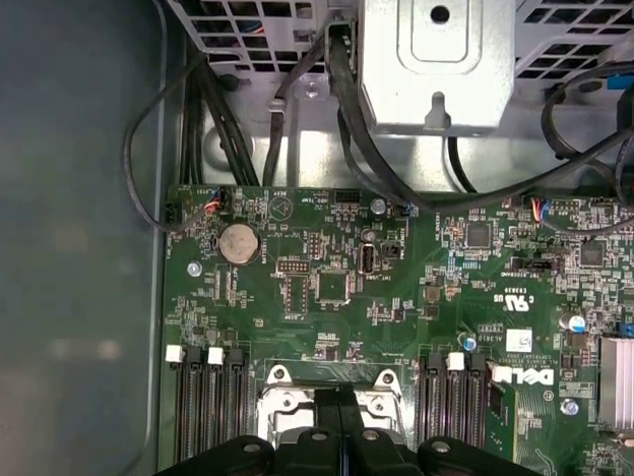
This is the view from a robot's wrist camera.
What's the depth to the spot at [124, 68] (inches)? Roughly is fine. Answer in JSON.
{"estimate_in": 7}
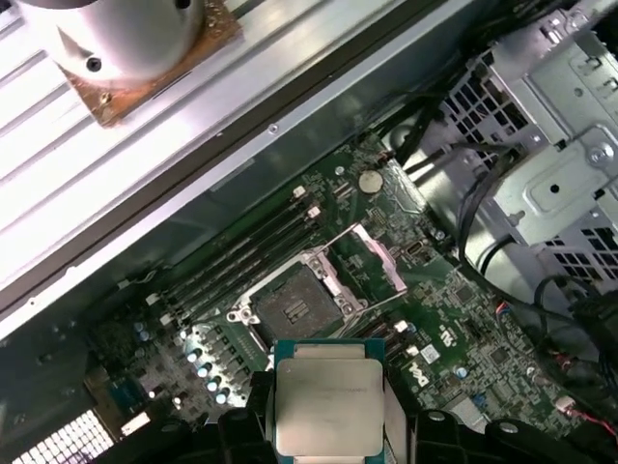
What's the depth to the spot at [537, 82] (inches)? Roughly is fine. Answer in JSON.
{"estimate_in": 10}
